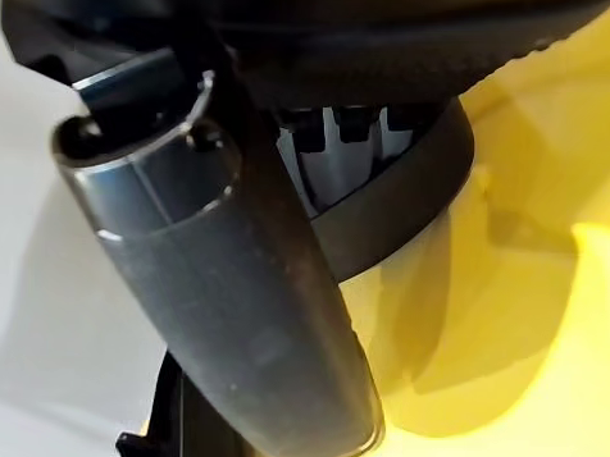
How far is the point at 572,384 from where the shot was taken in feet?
0.30

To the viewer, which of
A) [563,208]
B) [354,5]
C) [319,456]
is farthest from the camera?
[563,208]

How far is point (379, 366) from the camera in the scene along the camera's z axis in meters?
0.15

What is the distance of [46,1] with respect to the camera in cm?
5.2

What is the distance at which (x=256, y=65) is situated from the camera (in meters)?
0.06

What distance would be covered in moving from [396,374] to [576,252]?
0.07 meters

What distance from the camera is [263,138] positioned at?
64mm

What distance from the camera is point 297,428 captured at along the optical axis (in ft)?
0.26

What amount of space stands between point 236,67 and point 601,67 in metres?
0.12

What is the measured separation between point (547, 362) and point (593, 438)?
2.0cm

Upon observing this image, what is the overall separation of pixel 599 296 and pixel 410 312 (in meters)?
0.07

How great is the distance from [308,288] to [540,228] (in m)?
0.09

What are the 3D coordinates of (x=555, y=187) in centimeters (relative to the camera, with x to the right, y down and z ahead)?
(7.6, -1.3, 11.7)

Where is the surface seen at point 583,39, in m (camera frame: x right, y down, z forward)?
(0.092, -0.063, 0.129)

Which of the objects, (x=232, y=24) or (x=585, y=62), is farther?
(x=585, y=62)

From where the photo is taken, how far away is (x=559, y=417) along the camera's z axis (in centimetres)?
9.0

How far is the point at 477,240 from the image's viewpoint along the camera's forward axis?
134mm

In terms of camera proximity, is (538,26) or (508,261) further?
(508,261)

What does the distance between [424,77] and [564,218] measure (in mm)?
74

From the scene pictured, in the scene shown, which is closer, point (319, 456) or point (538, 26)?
point (538, 26)

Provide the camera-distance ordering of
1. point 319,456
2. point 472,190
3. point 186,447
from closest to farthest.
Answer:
point 319,456
point 472,190
point 186,447

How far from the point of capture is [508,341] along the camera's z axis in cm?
11.1

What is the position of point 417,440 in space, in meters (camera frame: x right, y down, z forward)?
(0.036, 0.069, 0.123)
